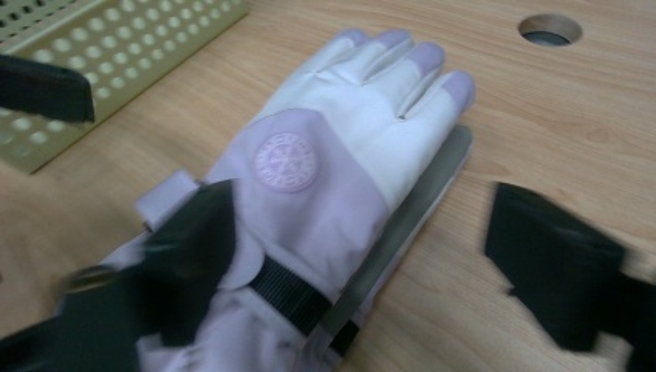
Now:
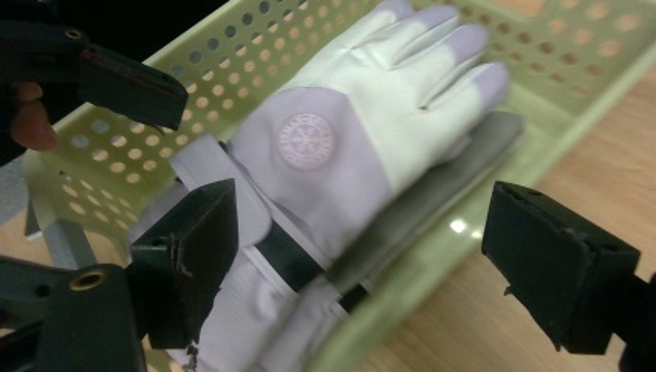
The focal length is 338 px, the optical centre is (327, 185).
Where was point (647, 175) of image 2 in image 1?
[274, 26]
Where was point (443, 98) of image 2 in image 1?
moved
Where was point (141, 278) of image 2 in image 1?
on the gripper
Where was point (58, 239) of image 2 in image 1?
out of view
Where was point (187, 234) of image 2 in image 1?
on the gripper
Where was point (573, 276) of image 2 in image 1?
on the gripper
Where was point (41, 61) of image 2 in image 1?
out of view
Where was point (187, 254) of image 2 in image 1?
on the gripper
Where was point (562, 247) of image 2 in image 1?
on the gripper
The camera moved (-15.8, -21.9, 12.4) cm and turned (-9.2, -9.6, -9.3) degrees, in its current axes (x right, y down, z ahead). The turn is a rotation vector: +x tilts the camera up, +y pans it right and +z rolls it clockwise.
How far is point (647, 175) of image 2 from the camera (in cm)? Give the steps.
Match in image 1: (274, 26)
Lens distortion: small
With the camera's turn undone = (274, 26) rotated by (9.2, 9.6, 9.3) degrees = (362, -48)
Parallax in x = 362 - 647 = -285 px
Pixels from centre = 362 - 327 = 35 px
Depth = (focal length · move right - pixels from centre · move ahead) / parallax = (338 · (-15.8) - 35 · 12.4) / (-285) = (-5340.4 - 434) / (-285) = -5774.4 / (-285) = 20.3 cm
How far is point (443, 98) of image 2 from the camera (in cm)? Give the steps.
Match in image 1: it moved, so can't triangulate
Depth by eye ≈ 17.7 cm
